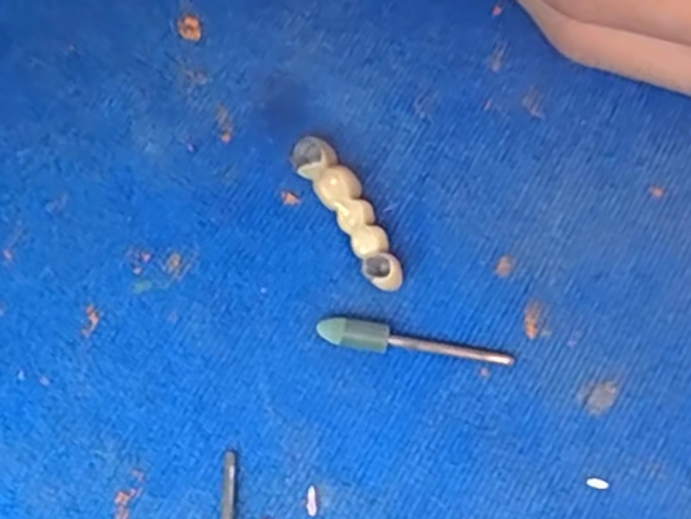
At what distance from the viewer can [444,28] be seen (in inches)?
7.70

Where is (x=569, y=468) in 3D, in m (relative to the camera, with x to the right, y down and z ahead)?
(0.046, 0.043, 0.170)

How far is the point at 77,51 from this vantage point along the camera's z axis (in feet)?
0.621

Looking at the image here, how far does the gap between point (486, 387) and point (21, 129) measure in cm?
11.8

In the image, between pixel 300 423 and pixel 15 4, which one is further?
pixel 15 4

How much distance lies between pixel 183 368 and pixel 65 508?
0.036 m

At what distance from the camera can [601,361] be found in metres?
0.176

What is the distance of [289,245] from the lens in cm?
17.9

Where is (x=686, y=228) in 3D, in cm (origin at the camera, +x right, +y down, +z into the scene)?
(7.6, -0.7, 18.5)

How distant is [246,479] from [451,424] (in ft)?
0.143

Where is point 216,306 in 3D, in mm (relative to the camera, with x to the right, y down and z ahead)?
(-28, 10, 175)

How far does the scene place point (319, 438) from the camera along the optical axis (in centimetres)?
16.9

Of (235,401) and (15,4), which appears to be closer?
(235,401)

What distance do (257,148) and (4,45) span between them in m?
0.065

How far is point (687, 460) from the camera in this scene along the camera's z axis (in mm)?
171

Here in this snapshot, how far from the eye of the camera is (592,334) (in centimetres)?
17.7

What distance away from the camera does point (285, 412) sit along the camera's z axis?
0.170m

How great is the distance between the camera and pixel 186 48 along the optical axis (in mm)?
191

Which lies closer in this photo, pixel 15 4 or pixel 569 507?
pixel 569 507

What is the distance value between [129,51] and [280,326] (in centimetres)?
7.4

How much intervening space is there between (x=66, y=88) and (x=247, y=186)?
4.8 cm
